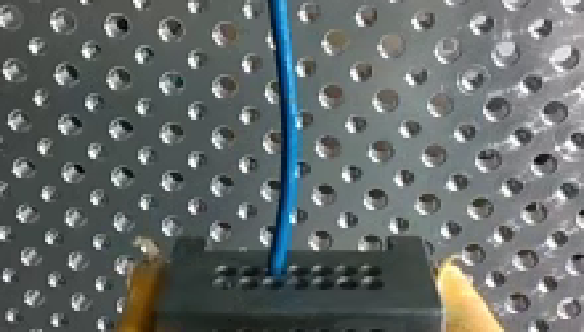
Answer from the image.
A straight line from the spot at pixel x=396, y=288 to the connector at x=298, y=306 would be 1.5 centimetres long.
From where the picture was taken, the connector at x=298, y=306 is about 11.5 centimetres away.
The range from the camera to the spot at pixel x=556, y=102 is 29.2 centimetres.
Of the two, the spot at pixel x=224, y=11 and the spot at pixel x=396, y=288, the farther is the spot at pixel x=224, y=11.
Measured in 3D, the distance from the spot at pixel x=556, y=102 to the spot at pixel x=96, y=112 is 17.1 centimetres.
The distance from the camera to the spot at pixel x=396, y=1 is 28.1 centimetres.
The spot at pixel x=14, y=264 lies at roughly 33.6 centimetres from the camera.
A straight line from the spot at pixel x=396, y=1 to the spot at pixel x=224, y=11 would be 6.1 centimetres long.
